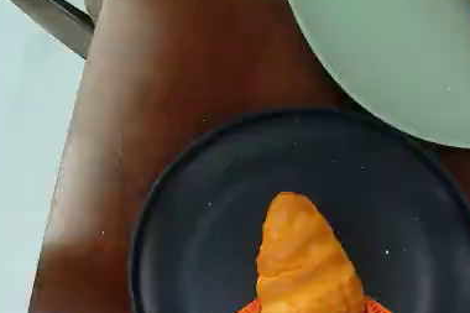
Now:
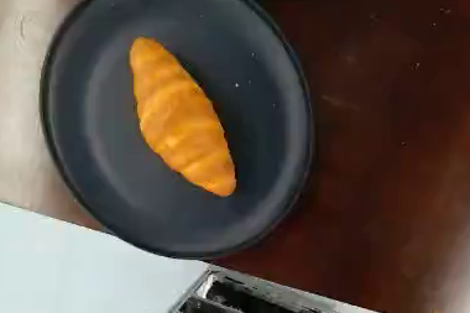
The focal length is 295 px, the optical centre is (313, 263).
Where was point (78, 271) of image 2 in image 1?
hidden
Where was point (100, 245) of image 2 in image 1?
hidden
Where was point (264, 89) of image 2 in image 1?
[426, 270]
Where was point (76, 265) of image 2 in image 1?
hidden
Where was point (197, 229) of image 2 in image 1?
out of view
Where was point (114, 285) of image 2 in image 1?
out of view
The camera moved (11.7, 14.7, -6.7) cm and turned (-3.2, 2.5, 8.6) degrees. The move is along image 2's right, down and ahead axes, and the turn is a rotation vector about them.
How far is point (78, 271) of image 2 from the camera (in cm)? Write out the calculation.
In image 1: hidden, so can't triangulate
Estimated depth ≈ 103.9 cm
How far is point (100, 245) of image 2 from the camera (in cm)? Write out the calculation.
In image 1: hidden, so can't triangulate
Estimated depth ≈ 100.9 cm
